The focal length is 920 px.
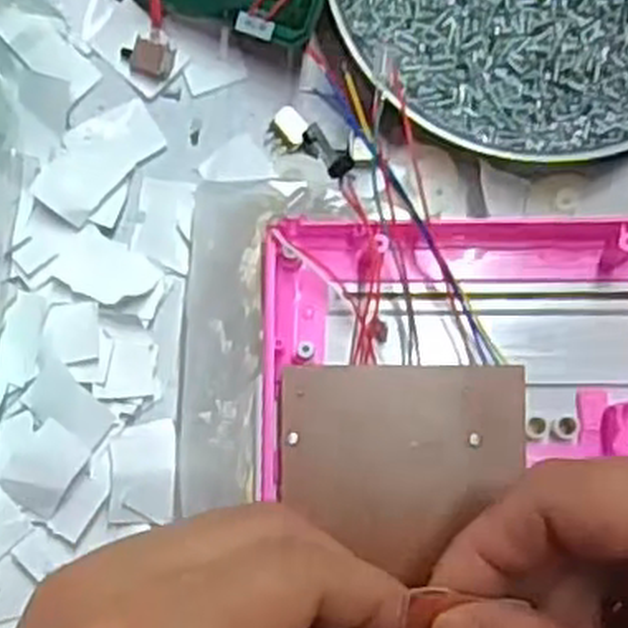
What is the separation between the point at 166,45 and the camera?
320 mm

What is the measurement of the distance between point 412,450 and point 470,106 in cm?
11.7

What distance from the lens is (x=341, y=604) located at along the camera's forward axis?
19.5 cm

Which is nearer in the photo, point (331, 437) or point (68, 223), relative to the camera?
point (331, 437)

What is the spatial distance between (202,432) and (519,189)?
0.130 m

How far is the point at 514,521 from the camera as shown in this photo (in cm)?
19.9

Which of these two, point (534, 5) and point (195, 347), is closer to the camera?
point (195, 347)

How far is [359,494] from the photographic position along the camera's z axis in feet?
0.842

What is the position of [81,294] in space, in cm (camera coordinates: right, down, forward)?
(-7.4, -0.6, 29.5)

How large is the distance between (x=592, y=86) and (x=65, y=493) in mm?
211

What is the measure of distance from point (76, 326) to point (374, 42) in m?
0.130

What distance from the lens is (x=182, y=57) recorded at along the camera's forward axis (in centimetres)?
32.1

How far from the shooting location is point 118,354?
0.293 metres

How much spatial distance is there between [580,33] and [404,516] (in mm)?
168

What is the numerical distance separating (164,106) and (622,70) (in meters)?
0.147

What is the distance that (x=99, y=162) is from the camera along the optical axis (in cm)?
31.1

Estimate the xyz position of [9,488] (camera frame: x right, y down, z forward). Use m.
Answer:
(-0.097, 0.055, 0.284)

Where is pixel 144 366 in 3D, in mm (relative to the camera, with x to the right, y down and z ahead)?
(-55, 17, 297)

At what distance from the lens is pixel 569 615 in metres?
0.218

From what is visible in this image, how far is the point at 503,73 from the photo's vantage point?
0.317m
